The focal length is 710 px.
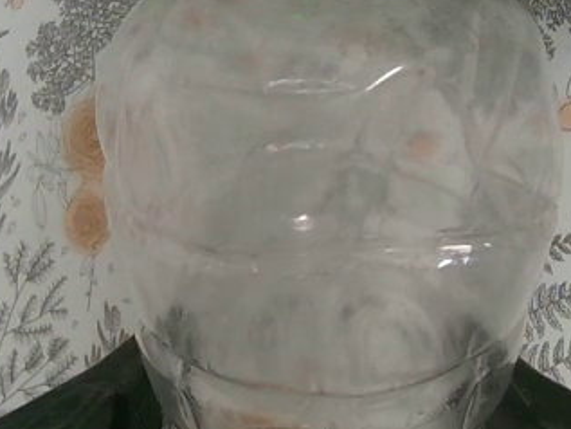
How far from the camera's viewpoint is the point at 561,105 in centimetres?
27.2

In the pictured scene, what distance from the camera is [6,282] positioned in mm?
378

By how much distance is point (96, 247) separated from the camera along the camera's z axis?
35.6 centimetres

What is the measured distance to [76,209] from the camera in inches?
14.23

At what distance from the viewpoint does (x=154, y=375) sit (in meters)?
0.113

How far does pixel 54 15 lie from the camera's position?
1.222 feet

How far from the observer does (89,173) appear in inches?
14.14

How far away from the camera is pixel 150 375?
11.3 cm
